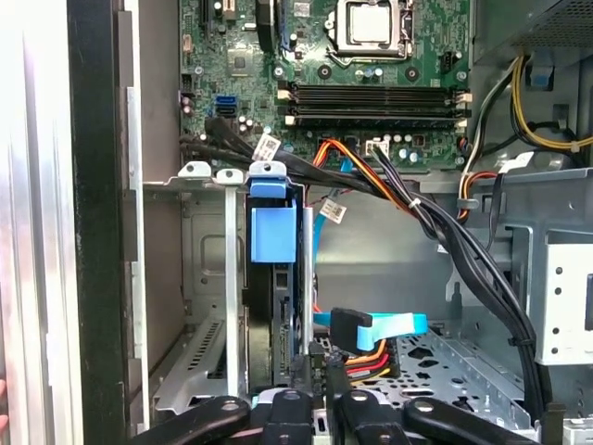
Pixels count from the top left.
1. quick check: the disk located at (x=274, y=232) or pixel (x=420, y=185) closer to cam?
disk located at (x=274, y=232)
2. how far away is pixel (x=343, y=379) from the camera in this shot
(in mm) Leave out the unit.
126
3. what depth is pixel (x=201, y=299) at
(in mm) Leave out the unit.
329
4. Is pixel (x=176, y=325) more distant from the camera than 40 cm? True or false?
false
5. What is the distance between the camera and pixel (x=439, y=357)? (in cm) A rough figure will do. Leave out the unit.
29
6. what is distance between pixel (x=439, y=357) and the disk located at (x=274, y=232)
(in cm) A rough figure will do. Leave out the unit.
19
